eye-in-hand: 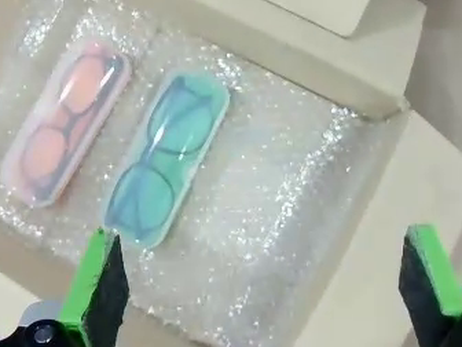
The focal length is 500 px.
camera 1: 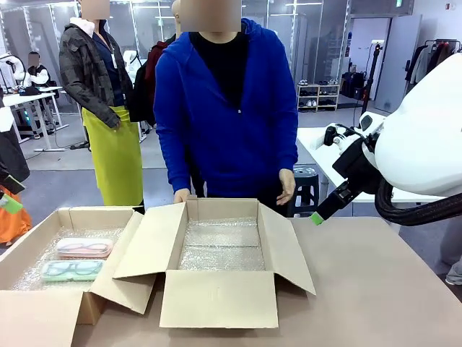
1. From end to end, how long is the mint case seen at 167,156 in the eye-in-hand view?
6.2 inches
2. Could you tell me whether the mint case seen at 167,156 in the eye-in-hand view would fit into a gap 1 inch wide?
no
